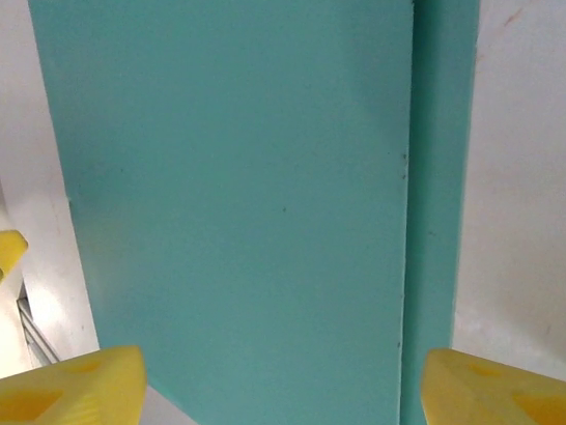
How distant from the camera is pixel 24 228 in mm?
466

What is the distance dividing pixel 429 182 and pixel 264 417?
14.1 centimetres

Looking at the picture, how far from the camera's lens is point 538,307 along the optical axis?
0.094 metres

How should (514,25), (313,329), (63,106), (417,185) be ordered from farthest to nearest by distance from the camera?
(63,106)
(313,329)
(417,185)
(514,25)

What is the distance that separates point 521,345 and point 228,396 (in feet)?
0.504

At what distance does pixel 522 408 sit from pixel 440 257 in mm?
44

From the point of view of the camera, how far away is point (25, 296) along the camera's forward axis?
61.5 cm

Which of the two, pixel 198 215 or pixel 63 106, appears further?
pixel 63 106

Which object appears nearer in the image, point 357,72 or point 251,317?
point 357,72

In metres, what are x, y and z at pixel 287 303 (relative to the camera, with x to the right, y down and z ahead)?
(0.002, 0.035, 0.158)

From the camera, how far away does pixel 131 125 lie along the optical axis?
213 millimetres

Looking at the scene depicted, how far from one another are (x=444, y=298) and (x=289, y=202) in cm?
6.0

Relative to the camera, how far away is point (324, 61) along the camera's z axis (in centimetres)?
12.0

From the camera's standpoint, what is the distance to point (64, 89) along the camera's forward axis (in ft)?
0.860

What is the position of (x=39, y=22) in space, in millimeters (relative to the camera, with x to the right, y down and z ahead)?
(-162, -127, 269)

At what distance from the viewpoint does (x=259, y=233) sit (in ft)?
0.524

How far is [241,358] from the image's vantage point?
0.191 metres

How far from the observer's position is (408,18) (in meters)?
0.099

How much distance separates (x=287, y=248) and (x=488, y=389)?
0.292ft

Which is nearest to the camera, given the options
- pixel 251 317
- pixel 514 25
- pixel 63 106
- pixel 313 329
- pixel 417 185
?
pixel 514 25

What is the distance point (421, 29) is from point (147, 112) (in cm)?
14.1

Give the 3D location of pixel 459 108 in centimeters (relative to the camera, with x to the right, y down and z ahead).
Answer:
(4.1, -2.4, 9.6)

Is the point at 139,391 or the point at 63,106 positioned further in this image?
the point at 63,106
